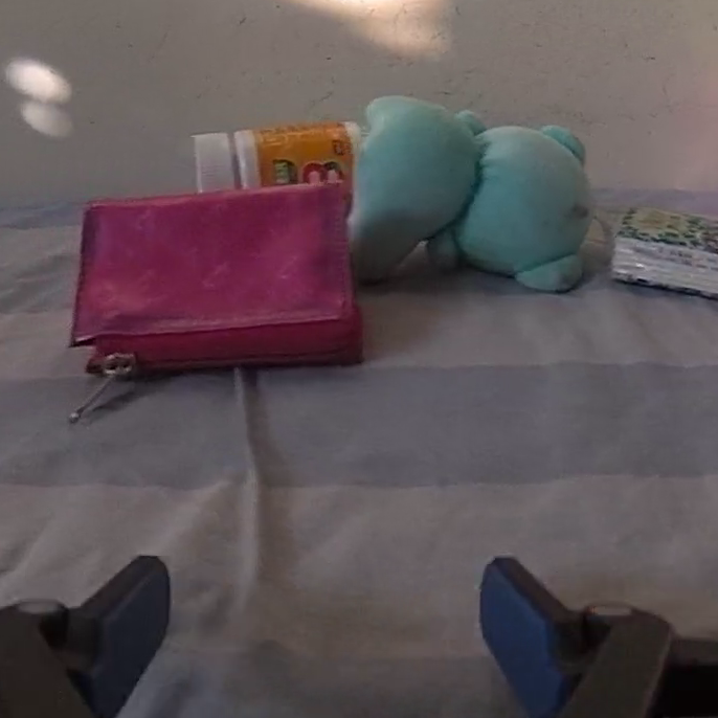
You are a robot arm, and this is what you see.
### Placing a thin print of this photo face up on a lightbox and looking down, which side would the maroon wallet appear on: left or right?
left

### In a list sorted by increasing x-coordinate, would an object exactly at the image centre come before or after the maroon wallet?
after

